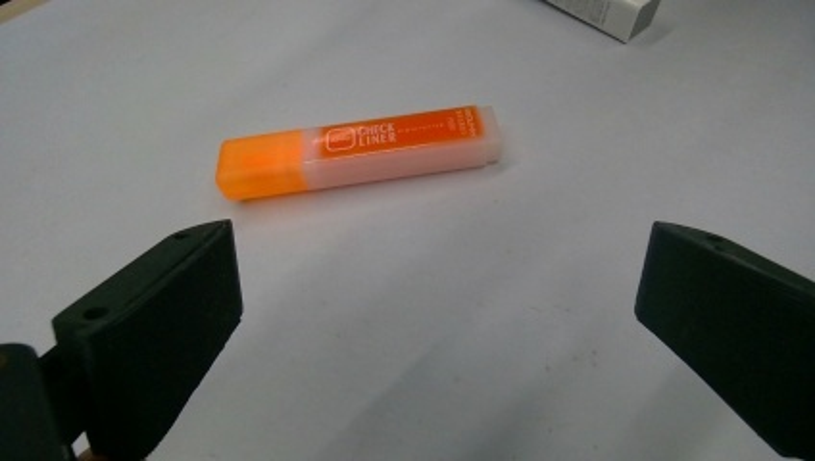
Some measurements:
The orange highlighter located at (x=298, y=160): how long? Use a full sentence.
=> The estimated length of the orange highlighter located at (x=298, y=160) is 115 millimetres.
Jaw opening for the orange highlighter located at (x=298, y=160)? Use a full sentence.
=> A gripper closing on the orange highlighter located at (x=298, y=160) needs an opening of about 24 millimetres.
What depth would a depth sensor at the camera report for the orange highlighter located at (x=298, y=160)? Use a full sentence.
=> Relative to the camera, the orange highlighter located at (x=298, y=160) sits at a depth of 169 millimetres.
